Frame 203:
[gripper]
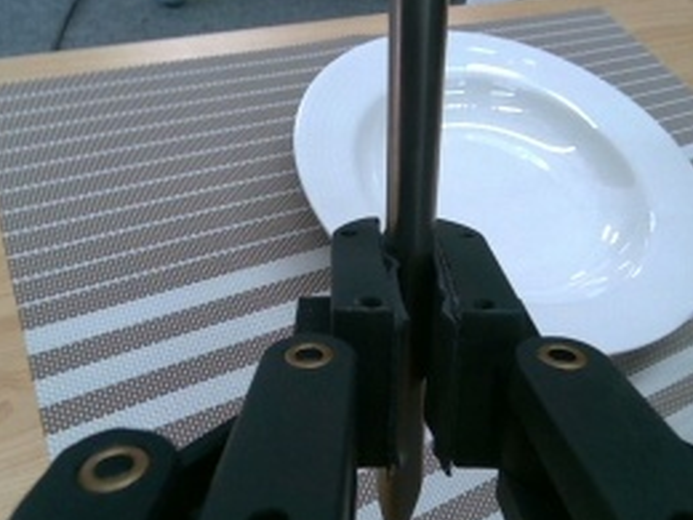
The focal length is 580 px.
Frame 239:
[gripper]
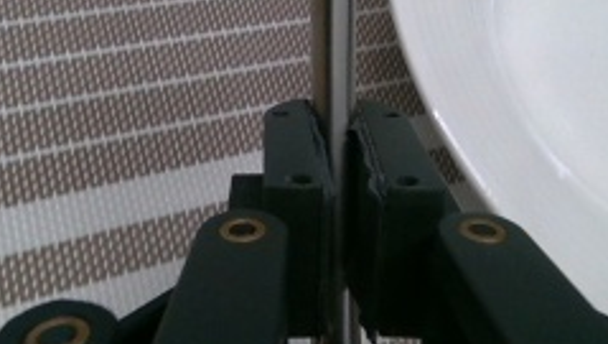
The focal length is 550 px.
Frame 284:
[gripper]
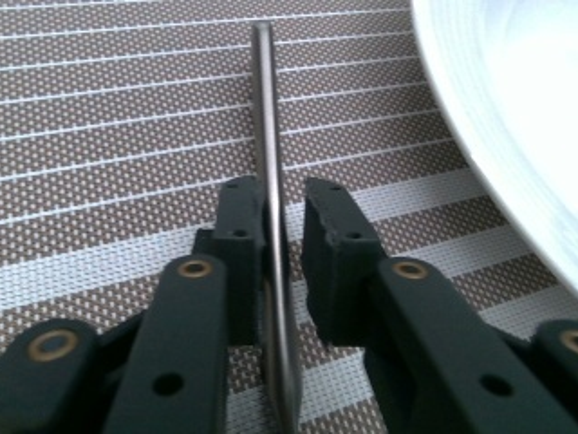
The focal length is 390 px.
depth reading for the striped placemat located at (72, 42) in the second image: 5.8 inches.
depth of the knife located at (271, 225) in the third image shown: 3.9 inches.
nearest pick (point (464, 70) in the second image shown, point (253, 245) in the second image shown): Point (253, 245) in the second image shown.
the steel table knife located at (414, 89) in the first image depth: 3.4 inches.
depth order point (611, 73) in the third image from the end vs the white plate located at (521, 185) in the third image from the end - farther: Point (611, 73) in the third image from the end.
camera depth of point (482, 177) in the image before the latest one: 4.7 inches.
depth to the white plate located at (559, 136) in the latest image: 5.9 inches.
